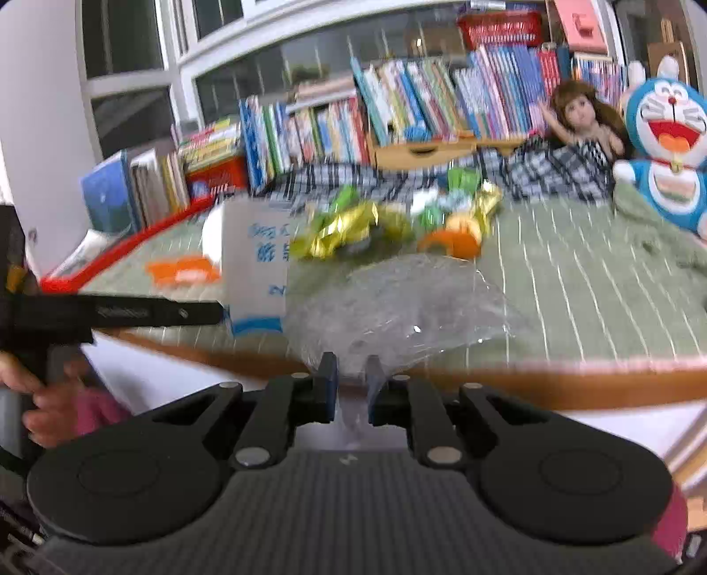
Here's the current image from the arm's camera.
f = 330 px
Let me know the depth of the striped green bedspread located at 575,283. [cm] 26.7
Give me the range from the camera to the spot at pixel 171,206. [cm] 88.2
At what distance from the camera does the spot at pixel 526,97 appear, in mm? 603
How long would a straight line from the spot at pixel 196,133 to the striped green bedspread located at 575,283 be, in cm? 104.7
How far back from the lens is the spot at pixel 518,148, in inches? 24.9
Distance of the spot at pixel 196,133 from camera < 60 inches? Yes
